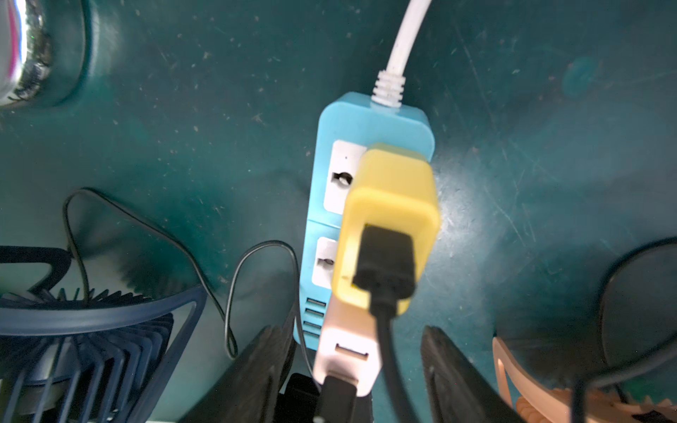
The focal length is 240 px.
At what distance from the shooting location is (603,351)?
162mm

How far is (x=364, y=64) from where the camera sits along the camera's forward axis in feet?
0.377

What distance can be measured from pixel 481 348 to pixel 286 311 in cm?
16.1

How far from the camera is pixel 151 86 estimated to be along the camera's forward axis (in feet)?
0.454

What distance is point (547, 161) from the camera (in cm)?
12.1

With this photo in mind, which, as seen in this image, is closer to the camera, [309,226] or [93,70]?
[309,226]

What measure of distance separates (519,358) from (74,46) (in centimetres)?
34.6

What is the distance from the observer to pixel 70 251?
21.5 centimetres

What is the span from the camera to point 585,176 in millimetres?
121

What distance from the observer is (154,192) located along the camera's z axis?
173 millimetres

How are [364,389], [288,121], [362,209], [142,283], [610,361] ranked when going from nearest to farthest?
[362,209] < [364,389] < [288,121] < [610,361] < [142,283]

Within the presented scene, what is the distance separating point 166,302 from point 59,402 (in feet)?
0.235

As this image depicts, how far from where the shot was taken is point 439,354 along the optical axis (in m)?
0.080

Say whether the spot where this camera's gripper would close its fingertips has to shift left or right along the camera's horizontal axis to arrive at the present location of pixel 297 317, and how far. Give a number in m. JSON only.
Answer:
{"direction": "left", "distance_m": 0.027}

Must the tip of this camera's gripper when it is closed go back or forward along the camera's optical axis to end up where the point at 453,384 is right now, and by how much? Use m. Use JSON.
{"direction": "back", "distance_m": 0.025}

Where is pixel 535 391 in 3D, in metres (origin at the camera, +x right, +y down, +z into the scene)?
(0.101, 0.089, 0.123)

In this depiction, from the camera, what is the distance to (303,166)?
0.144m

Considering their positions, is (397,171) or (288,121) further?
(288,121)

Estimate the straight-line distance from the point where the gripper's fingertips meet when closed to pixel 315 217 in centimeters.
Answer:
5.1

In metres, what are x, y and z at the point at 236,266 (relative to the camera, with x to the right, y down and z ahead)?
(-0.078, 0.040, 0.176)

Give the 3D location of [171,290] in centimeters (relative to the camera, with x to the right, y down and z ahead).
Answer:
(-15.9, 7.1, 22.2)

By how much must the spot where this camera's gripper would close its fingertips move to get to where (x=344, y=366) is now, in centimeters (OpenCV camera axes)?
(0.1, 1.2, 0.5)

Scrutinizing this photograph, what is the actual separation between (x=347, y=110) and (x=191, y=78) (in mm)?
102

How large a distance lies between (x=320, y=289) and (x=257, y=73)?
4.47 inches

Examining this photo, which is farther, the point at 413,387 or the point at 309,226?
the point at 413,387

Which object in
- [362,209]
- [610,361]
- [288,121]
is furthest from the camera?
[610,361]

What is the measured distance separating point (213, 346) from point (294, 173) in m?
0.219
